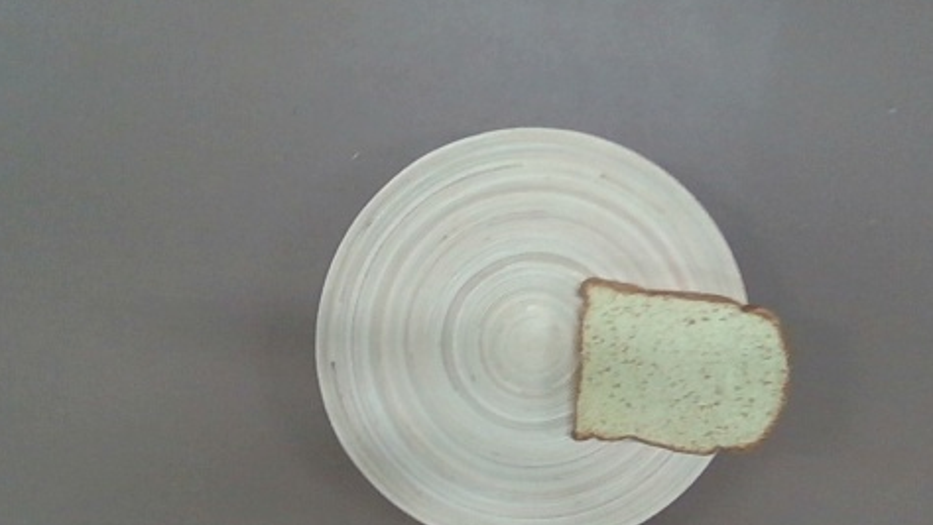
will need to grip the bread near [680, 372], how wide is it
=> 5.5 in
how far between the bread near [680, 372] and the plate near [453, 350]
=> 6.3 in
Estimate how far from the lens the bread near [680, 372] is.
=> 20.4 in
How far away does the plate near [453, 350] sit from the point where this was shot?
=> 21.8 in
